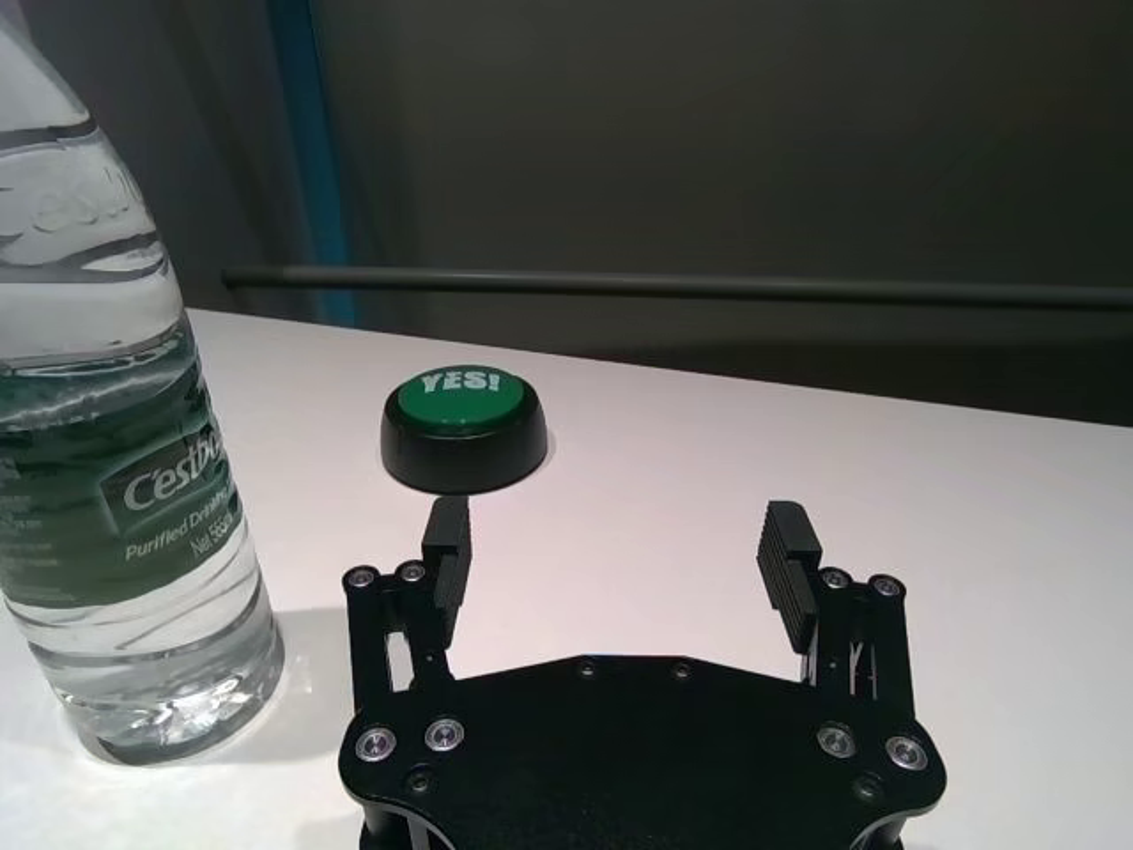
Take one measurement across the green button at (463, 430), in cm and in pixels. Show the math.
True size ≈ 8.1 cm
Opposite edges: (381, 430), (546, 430)
Size in the image = 546 − 381 = 165 px
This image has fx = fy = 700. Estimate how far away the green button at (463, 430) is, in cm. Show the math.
Depth = focal length × true size / size in the image = 700 × 8.1 / 165 = 34.4 cm
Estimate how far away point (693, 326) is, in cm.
80.0
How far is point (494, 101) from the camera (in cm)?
70.1
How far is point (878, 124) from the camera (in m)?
0.625
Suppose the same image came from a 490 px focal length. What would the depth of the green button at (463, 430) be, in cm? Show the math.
Depth = focal length × true size / size in the image = 490 × 8.1 / 165 = 24.1 cm
